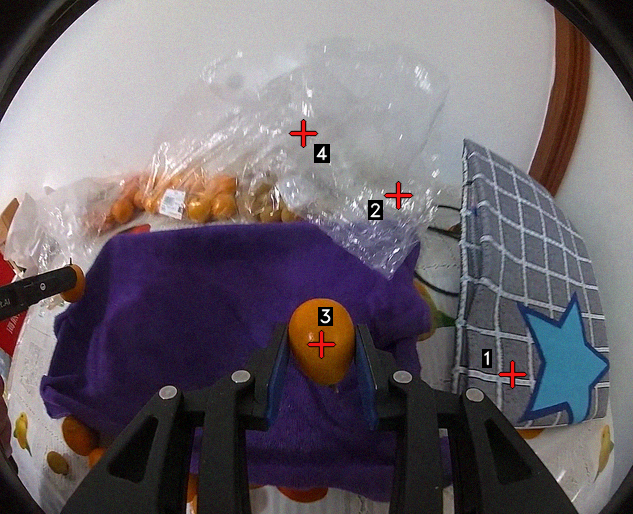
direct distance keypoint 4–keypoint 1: 30.0 centimeters
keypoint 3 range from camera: 10.0 centimeters
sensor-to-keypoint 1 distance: 13.6 centimeters
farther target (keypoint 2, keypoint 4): keypoint 4
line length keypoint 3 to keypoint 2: 14.6 centimeters
